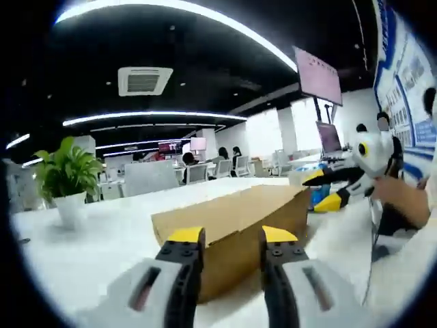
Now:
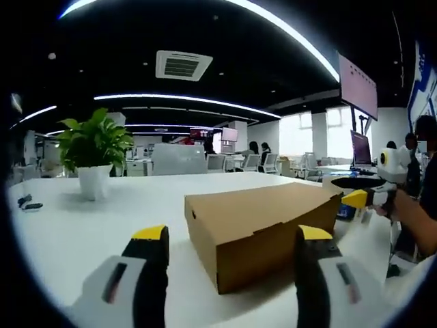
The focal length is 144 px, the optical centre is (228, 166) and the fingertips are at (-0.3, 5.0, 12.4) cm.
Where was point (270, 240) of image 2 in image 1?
[231, 248]
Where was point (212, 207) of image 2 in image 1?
[179, 222]
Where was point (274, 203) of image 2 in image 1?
[239, 209]
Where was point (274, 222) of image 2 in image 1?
[231, 231]
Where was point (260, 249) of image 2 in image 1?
[226, 256]
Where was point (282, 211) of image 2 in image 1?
[245, 216]
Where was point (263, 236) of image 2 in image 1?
[222, 245]
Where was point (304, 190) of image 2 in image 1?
[270, 190]
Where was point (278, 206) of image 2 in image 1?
[243, 210]
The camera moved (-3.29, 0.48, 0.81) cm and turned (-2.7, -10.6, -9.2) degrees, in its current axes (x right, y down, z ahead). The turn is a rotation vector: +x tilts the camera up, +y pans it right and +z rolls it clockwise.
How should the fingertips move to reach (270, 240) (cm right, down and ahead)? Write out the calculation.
In image 1: (231, 248)
Lens distortion: too large to triangulate
Depth by eye ≈ 14.0 cm
Right of the camera ≈ 4.6 cm
Down from the camera ≈ 8.3 cm
From the fingertips = (right, down, depth) - fingertips = (4.6, 8.3, 14.0) - (-0.3, 5.0, 12.4) = (4.9, 3.3, 1.6) cm
If I closed now, would that point be between the fingertips? no
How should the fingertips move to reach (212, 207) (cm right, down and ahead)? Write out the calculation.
In image 1: (179, 222)
Lens distortion: too large to triangulate
Depth by eye ≈ 20.1 cm
Right of the camera ≈ -2.3 cm
Down from the camera ≈ 6.0 cm
From the fingertips = (right, down, depth) - fingertips = (-2.3, 6.0, 20.1) - (-0.3, 5.0, 12.4) = (-2.0, 1.0, 7.7) cm
If I closed now, would that point be between the fingertips? no
